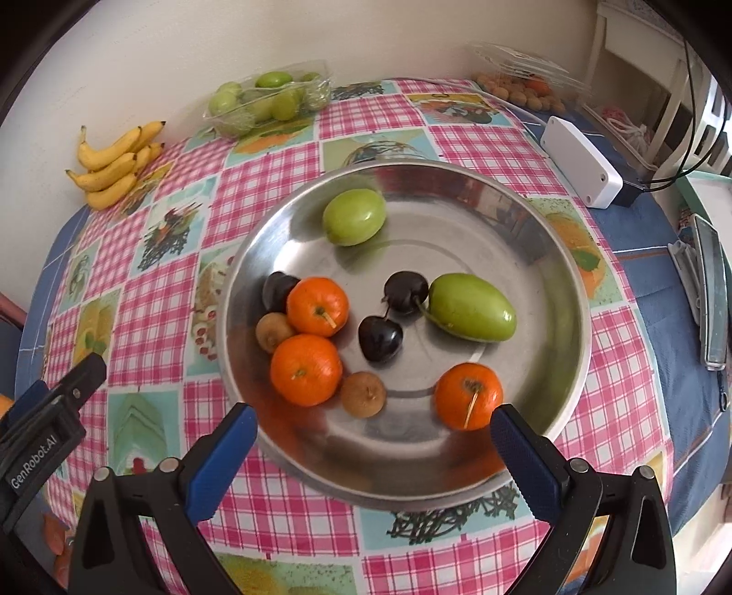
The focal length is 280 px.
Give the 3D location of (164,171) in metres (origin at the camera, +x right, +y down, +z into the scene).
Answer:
(-0.334, -0.243, 0.311)

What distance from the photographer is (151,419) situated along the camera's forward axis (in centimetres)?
16.8

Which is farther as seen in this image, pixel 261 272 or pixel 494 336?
pixel 261 272

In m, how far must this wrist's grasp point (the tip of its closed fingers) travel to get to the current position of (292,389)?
0.04

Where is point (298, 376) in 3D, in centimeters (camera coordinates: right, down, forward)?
(-3.7, 2.8, 13.9)

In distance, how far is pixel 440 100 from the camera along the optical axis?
0.29 meters

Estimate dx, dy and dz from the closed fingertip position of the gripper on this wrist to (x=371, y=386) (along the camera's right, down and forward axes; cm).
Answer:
(-0.1, -0.3, 1.5)

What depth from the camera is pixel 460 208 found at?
20.0 centimetres

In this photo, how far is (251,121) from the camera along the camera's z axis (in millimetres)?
278

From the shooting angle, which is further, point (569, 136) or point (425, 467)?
point (569, 136)

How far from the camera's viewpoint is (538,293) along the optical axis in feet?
0.55

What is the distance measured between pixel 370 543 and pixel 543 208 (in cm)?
29.1

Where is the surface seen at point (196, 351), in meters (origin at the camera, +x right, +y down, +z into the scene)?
(-0.135, 0.022, 0.186)

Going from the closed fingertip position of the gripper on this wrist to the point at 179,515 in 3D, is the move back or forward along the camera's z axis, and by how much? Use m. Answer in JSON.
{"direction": "back", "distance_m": 0.085}

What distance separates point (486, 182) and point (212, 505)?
239 mm

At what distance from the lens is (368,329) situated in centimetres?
15.7

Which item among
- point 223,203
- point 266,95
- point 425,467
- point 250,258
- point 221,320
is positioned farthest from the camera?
point 266,95

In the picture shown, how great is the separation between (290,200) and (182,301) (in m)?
0.13

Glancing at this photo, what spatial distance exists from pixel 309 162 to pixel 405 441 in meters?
0.27

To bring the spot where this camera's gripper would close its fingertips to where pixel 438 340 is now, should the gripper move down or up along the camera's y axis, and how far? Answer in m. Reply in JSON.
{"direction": "up", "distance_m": 0.025}

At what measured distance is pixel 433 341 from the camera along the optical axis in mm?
173

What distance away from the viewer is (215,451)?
0.232 feet

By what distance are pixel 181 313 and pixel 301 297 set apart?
0.13 meters

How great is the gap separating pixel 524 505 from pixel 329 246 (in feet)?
0.74

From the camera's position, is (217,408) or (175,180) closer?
(217,408)

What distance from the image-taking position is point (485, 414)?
0.13m

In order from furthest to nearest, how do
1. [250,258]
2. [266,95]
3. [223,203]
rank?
1. [266,95]
2. [223,203]
3. [250,258]
